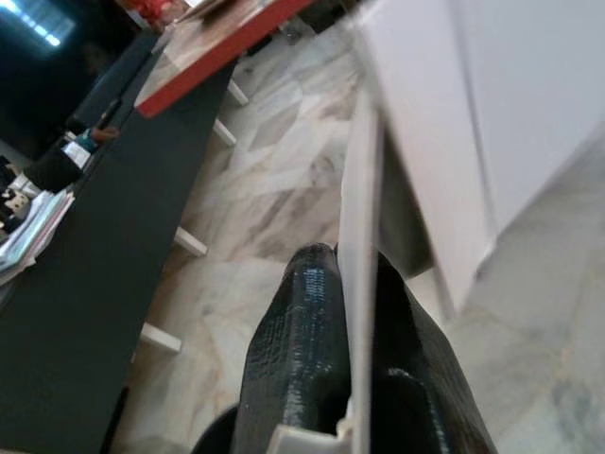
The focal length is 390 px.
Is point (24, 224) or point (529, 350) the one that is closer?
point (529, 350)

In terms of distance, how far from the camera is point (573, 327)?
0.70 meters

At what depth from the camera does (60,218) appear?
0.91m

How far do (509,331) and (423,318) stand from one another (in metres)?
0.81

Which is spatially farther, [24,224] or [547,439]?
[24,224]

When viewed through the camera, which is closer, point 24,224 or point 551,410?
point 551,410

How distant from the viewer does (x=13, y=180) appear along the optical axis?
3.950 ft

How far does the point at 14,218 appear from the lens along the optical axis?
0.89m

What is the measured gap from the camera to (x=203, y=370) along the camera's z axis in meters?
1.13

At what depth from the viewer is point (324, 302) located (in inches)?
2.55

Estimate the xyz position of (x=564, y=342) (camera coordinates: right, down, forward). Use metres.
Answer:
(0.469, 0.204, 0.696)

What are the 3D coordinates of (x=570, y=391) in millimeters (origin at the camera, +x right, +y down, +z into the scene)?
(445, 271, 648)

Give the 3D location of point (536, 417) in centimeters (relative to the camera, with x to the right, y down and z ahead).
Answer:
(38.9, 31.8, 65.1)

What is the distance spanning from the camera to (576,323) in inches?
27.83

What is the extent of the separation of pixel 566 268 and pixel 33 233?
1.15 m

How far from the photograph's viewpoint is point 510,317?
77.8 cm

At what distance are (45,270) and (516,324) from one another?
1.03m

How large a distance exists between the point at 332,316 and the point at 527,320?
834 millimetres

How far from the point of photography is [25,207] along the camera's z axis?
92.7cm

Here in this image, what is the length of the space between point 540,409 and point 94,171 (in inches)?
45.89
